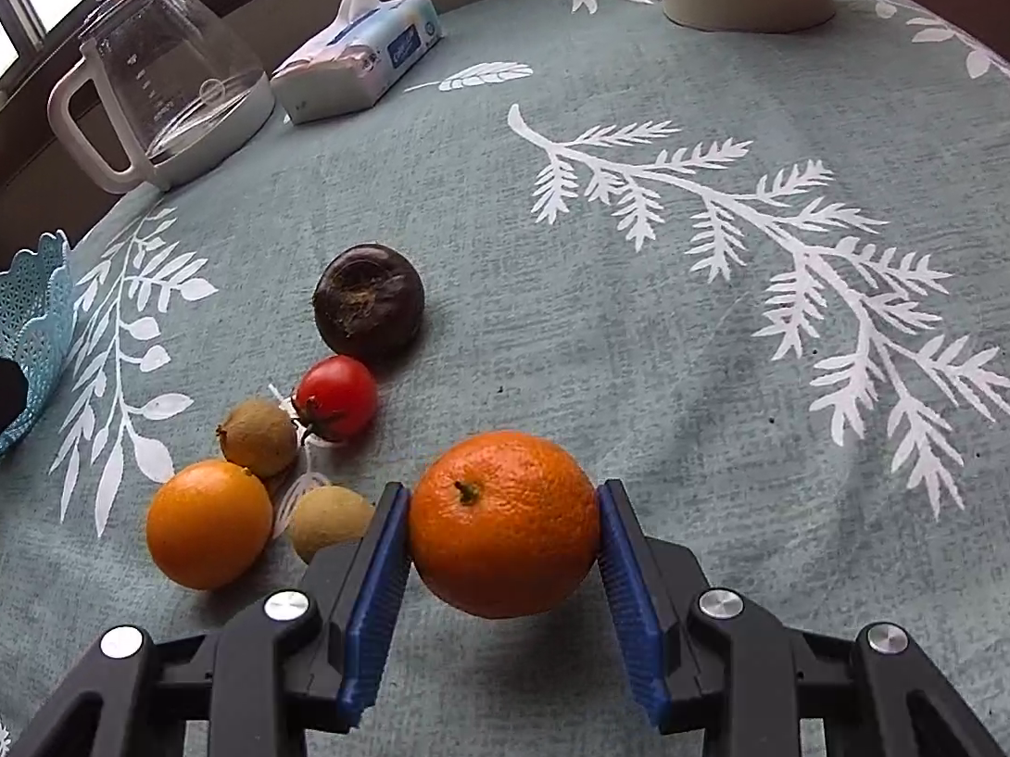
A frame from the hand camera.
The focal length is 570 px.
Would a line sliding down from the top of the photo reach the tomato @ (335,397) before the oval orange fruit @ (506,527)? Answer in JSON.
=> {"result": "yes"}
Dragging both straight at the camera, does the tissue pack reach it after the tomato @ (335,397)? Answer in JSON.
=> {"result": "yes"}
